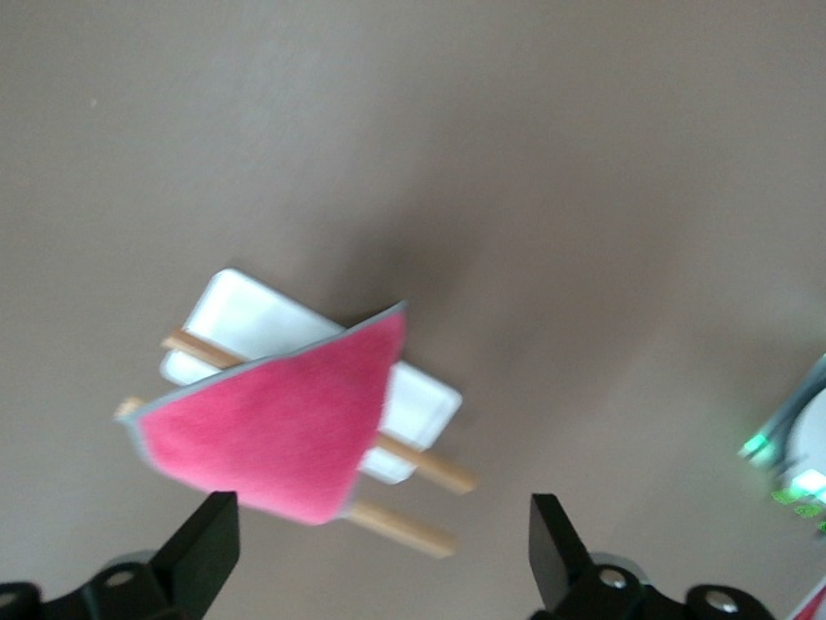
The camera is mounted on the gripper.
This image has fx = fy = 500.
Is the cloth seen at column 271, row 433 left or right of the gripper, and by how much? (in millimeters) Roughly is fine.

left 80 millimeters

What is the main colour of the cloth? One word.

Pink

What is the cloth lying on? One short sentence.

The cloth is lying over a white object with wooden rods.

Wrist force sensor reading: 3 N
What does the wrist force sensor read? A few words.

3 N

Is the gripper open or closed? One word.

Open

